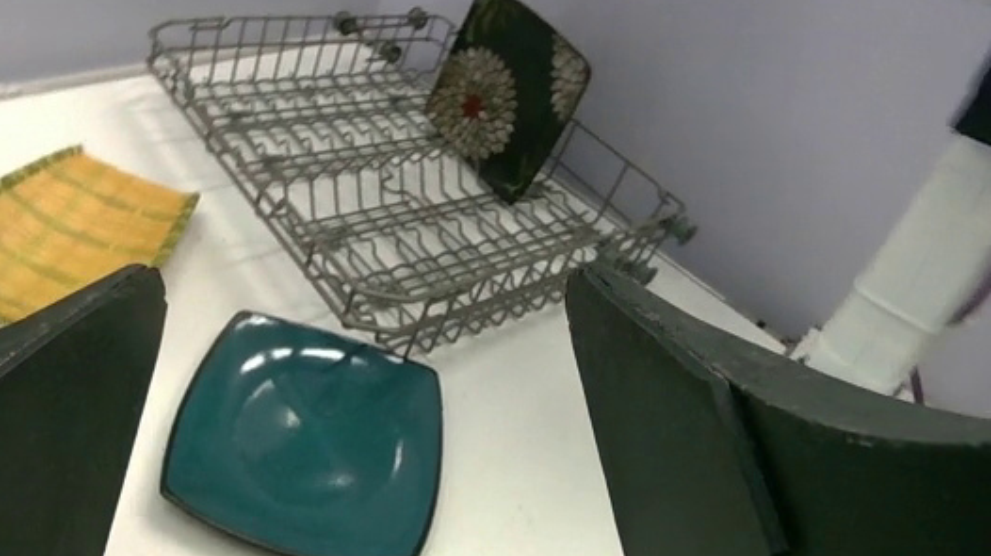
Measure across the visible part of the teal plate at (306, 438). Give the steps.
Actual span ≈ 18.3 cm
Opposite edges: (182, 404), (437, 483)
Span in pixels = √((437 − 182)² + (483 − 404)²) = 267 px
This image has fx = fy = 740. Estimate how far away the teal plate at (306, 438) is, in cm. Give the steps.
Depth = focal length × actual span ÷ span in pixels = 740 × 18.3 ÷ 267 = 50.7 cm
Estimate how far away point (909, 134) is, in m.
0.71
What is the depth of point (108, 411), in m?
0.12
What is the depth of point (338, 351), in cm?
57.1
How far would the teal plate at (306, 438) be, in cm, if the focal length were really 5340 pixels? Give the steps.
Depth = focal length × actual span ÷ span in pixels = 5340 × 18.3 ÷ 267 = 366.0 cm
